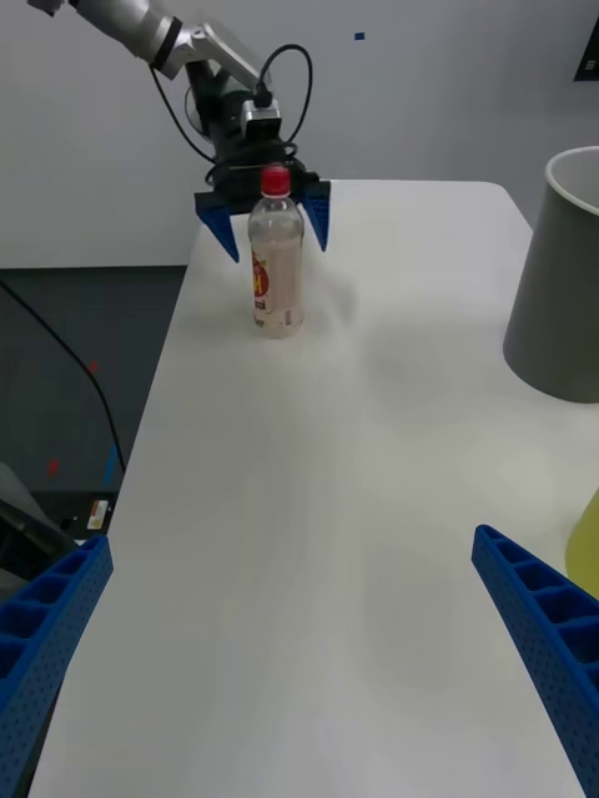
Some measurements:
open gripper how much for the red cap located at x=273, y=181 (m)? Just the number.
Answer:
0.029
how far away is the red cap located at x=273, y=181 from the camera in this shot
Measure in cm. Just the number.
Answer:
48.4
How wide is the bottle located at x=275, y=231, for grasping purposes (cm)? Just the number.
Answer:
5.2
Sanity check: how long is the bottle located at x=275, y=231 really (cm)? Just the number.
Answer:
19.3
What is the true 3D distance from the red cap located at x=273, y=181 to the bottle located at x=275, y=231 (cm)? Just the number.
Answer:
4.8
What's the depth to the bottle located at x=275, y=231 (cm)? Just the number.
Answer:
49.3
